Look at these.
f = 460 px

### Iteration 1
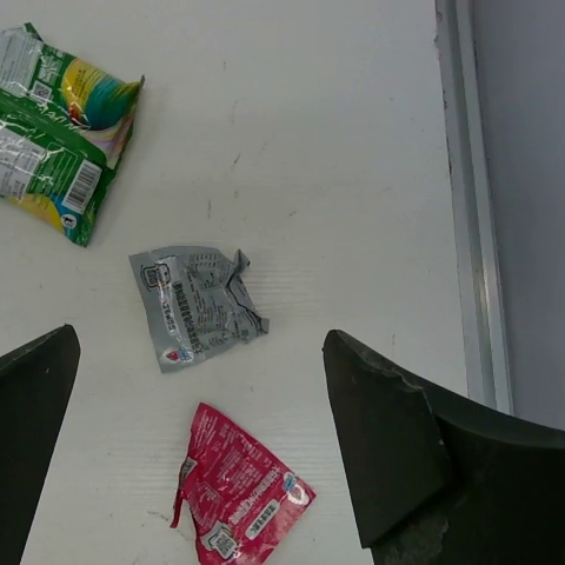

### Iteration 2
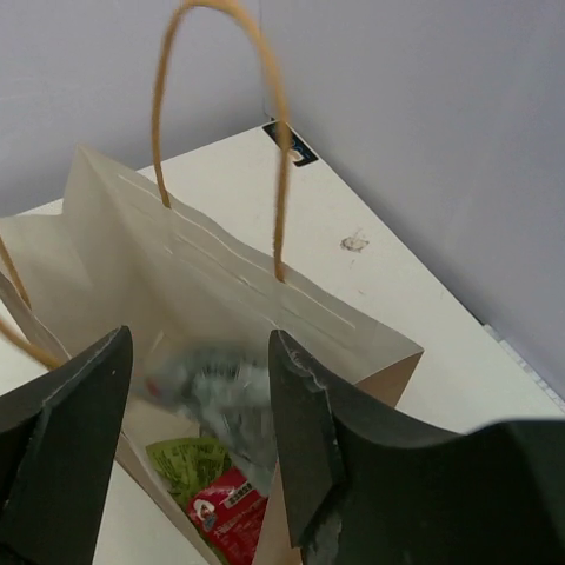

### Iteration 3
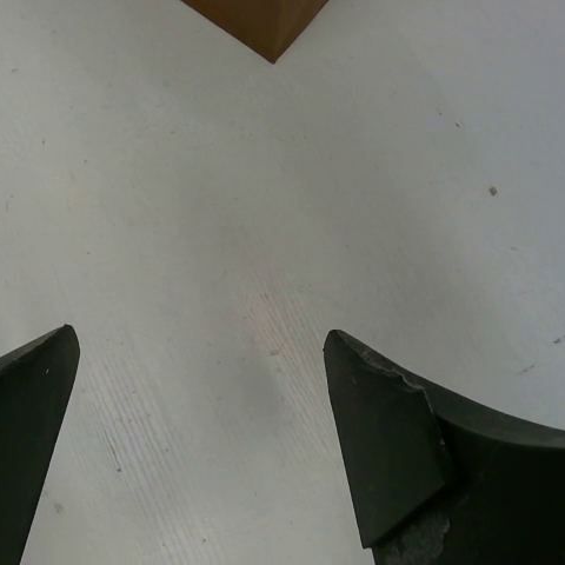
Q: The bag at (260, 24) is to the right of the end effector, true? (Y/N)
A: Y
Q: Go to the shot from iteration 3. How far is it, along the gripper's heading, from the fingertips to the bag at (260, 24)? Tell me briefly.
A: 27.2 centimetres or so.
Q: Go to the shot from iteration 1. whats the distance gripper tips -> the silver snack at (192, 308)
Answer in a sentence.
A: It measures 18.2 centimetres.
